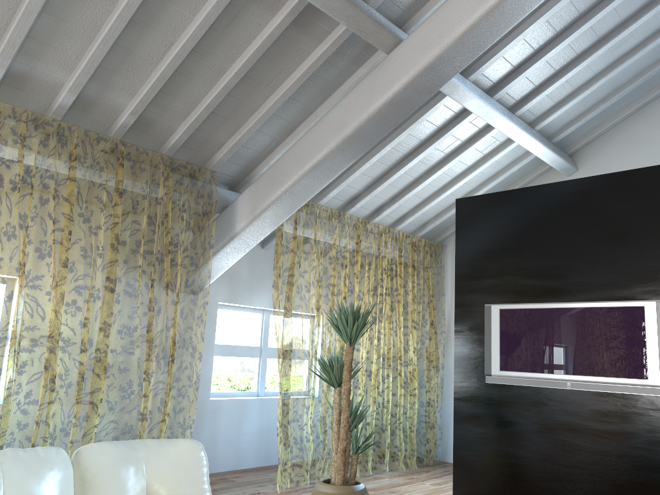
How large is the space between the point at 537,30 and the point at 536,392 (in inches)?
112

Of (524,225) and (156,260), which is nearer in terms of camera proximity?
(524,225)

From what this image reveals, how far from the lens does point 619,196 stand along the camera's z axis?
13.9ft

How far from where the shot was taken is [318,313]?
649 inches

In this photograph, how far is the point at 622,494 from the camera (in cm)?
390

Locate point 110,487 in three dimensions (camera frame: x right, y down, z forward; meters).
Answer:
(-0.74, 0.81, 1.92)

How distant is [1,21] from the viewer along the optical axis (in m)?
3.22

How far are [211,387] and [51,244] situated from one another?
4.51 metres

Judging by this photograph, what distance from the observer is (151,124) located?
4.21 m

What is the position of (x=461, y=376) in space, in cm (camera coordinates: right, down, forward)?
(112, 110, 487)

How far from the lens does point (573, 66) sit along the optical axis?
196 inches

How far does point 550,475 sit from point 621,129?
3.67 m

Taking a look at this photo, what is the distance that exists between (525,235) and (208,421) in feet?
11.0

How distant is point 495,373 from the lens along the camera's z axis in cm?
461

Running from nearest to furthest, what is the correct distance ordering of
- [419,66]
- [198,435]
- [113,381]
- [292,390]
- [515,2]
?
[515,2], [419,66], [198,435], [113,381], [292,390]

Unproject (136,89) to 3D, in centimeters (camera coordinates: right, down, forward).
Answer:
(-132, -108, 390)

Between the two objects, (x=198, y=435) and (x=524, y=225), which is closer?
(x=524, y=225)

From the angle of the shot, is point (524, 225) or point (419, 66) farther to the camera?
point (524, 225)

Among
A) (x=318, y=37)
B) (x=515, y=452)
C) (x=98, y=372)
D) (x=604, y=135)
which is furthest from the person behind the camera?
(x=98, y=372)

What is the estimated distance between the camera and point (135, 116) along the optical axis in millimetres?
4012

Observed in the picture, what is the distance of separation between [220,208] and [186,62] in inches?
55.3

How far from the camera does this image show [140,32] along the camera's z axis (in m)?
3.53

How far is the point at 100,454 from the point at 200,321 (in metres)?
7.93
